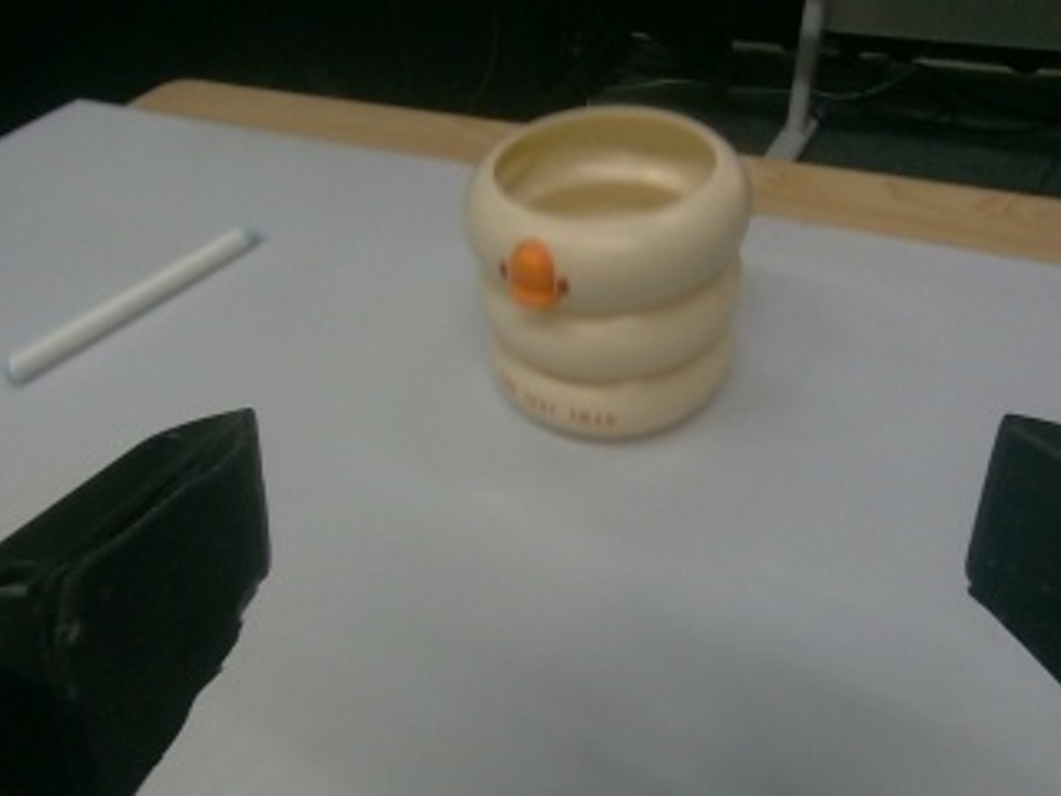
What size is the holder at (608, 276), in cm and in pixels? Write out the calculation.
Physical size ≈ 12.9 cm
Edge pixels: (608, 107), (608, 439)
Size in pixels = 439 - 107 = 332 px
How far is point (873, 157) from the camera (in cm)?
160.7
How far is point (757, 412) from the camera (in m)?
0.30
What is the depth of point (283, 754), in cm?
21.9
